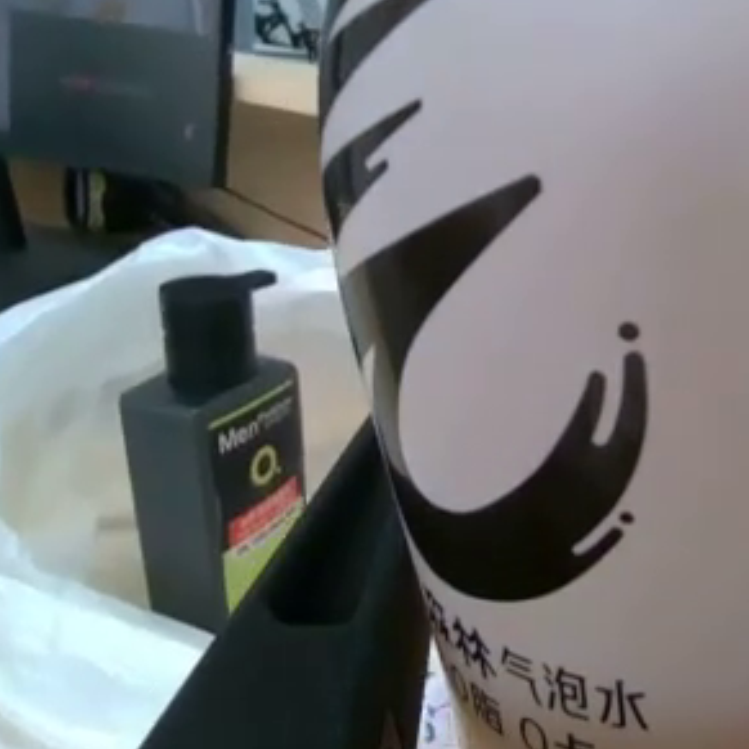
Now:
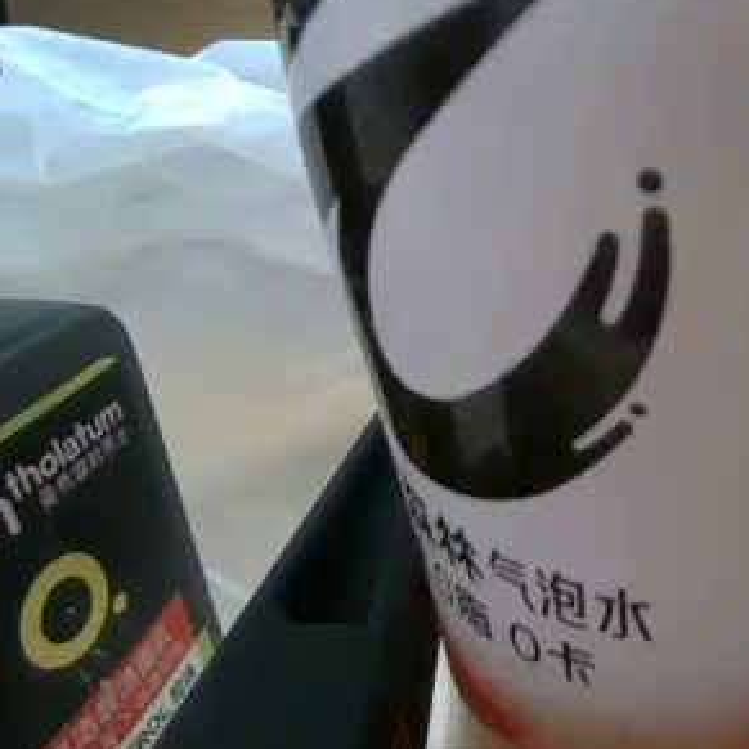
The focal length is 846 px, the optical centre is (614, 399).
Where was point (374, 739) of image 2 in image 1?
on the gripper
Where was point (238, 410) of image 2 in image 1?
[326, 422]
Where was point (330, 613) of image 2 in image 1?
on the gripper
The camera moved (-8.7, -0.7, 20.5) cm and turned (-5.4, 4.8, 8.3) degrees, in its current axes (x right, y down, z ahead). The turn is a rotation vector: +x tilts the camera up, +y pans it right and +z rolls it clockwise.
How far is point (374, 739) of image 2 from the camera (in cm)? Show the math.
In image 1: it moves with the camera, so can't triangulate
Depth: about 7.2 cm
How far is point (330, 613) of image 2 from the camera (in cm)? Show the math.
In image 1: it moves with the camera, so can't triangulate
Depth: about 8.7 cm
